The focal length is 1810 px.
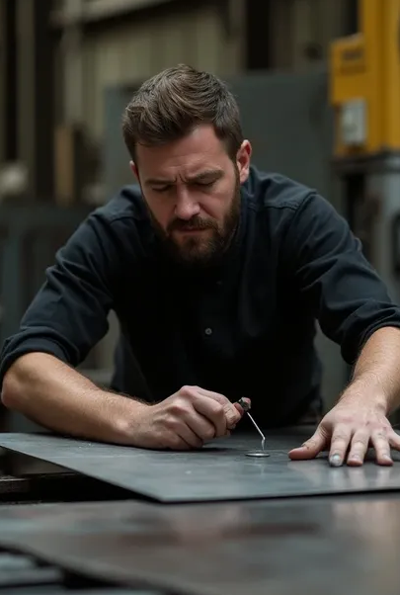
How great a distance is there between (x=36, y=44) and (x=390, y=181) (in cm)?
645

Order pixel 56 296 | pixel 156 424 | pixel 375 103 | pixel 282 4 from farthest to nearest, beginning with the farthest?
pixel 282 4 → pixel 375 103 → pixel 56 296 → pixel 156 424

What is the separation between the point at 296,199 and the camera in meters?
3.22

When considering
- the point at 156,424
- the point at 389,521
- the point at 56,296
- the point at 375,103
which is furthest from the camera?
the point at 375,103

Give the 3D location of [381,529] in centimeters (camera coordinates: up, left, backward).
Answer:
(-23, -18, -181)

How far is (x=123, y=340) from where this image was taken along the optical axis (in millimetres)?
3444

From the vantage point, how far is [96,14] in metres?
12.2

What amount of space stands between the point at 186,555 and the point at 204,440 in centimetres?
97

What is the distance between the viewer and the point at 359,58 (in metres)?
6.83

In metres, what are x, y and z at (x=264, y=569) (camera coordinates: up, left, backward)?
(-0.23, -0.05, -1.53)

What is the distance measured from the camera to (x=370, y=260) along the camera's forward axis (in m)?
6.77

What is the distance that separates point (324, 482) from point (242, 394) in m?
1.10

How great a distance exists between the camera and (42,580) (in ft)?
5.01

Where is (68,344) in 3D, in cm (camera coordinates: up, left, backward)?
(-8, 23, -310)

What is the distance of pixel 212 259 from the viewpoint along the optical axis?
3.10m

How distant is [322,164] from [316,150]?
0.07 m

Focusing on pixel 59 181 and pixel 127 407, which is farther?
pixel 59 181

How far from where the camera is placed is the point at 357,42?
22.5 feet

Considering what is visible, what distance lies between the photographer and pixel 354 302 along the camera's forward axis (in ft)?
9.77

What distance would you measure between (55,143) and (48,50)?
802mm

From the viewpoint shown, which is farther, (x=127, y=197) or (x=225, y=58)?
(x=225, y=58)

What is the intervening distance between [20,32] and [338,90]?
6.60 m

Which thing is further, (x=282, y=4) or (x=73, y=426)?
(x=282, y=4)
